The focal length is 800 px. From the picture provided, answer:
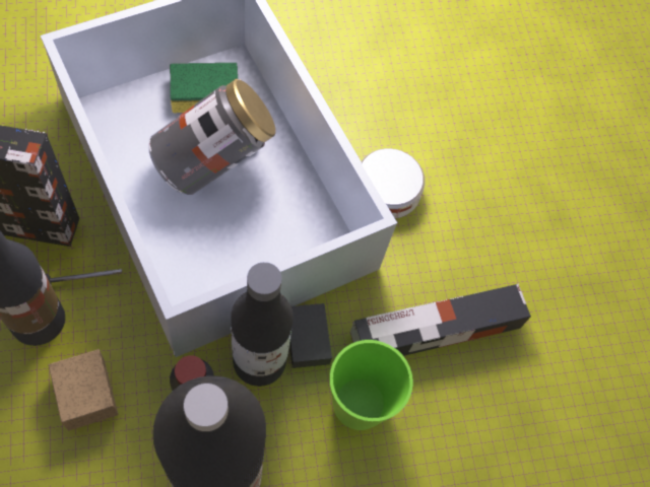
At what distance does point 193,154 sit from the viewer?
89.9 centimetres

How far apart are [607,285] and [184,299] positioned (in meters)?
0.51

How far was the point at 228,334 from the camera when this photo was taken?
0.90 m

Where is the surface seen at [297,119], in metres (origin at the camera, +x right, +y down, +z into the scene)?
(-0.035, -0.155, 0.996)

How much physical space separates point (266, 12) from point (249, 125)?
0.17m

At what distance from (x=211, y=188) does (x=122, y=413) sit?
29.1 cm

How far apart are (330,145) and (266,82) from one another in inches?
7.48

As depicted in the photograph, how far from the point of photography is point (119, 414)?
0.85 m

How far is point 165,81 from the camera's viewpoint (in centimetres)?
104.4

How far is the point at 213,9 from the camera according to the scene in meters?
1.00

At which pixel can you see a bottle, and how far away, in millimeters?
(261, 327), 738 millimeters

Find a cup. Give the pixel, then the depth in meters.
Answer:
(369, 384), 0.889 meters

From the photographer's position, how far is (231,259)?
942 millimetres

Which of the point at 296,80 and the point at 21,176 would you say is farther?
the point at 296,80

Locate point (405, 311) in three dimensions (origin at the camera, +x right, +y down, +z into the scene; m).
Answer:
(0.090, 0.076, 0.891)

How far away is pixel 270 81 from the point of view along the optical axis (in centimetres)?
103.8

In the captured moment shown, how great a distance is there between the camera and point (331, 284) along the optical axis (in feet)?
3.03

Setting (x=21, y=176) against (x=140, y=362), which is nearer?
(x=21, y=176)

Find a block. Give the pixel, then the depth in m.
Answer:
[310, 337], 0.886 m

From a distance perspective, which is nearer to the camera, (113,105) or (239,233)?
(239,233)

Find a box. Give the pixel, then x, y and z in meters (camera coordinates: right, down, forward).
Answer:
[82,390], at (-0.250, 0.151, 0.824)
